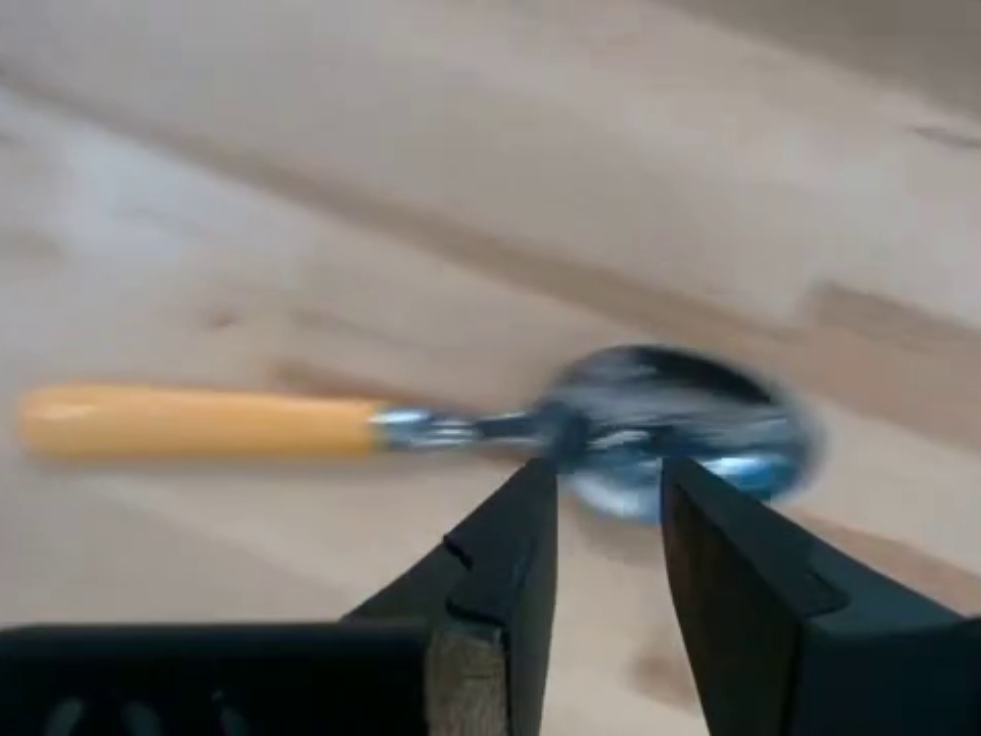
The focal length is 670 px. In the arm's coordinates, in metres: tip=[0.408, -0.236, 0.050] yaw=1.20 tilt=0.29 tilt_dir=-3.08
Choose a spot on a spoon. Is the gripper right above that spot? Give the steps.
Spoon: at (583, 434)
Spot straight below the gripper: (625, 430)
Gap right in the image ≈ -0.010 m
Gap up in the image ≈ -0.001 m
Image right, in the arm's axes = (cos(yaw), sin(yaw)) = (cos(1.20), sin(1.20)) = (0.362, 0.932)
Image up, in the arm's axes = (-sin(yaw), cos(yaw)) = (-0.932, 0.362)
Move = gap right × image right + gap up × image up = -0.010 × (0.362, 0.932) + (-0.001) × (-0.932, 0.362) = (-0.003, -0.010) m
Goal = tip + move = (0.408, -0.236) + (-0.003, -0.010) = (0.405, -0.246) m
Distance to move = √((-0.003)² + (-0.010)²) = 0.010 m
Lined up (within 0.02 m)? 0.010 < 0.02, so yes
